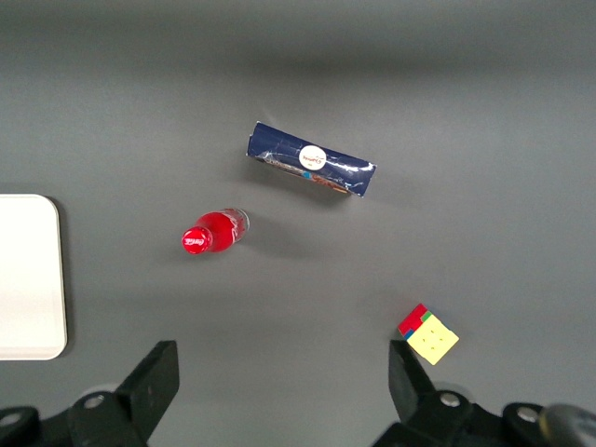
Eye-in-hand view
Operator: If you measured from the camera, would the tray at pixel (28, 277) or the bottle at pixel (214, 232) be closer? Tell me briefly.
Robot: Closer: the bottle
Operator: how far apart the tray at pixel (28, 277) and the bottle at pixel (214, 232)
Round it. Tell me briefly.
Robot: Around 38 cm.
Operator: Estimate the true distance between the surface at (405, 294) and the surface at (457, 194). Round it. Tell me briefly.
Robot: 18 cm
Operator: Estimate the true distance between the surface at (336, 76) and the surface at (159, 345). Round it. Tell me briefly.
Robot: About 51 cm apart.
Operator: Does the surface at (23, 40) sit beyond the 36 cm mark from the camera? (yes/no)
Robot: yes
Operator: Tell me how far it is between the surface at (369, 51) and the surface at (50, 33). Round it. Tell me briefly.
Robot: 49 cm or so.
